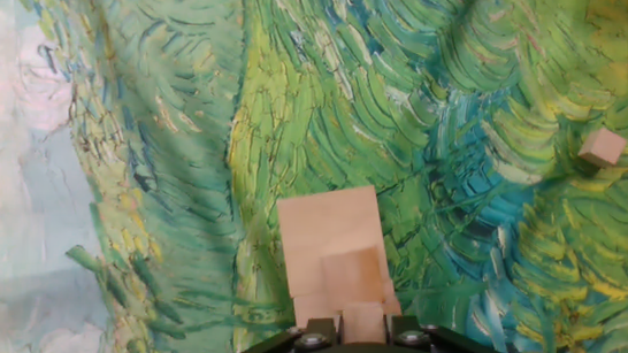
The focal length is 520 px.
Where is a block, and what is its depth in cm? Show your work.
Location: (604, 145)
Endpoints: (594, 164), (611, 131)
Apparent span = sqrt((611 - 594)^2 + (164 - 131)^2) = 37 px
Actual span ≈ 2.5 cm
Distance = focal length * actual span / apparent span = 520 * 2.5 / 37 = 35.1 cm
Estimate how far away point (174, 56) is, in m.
0.374
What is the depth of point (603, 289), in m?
0.378
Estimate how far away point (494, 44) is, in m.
0.389
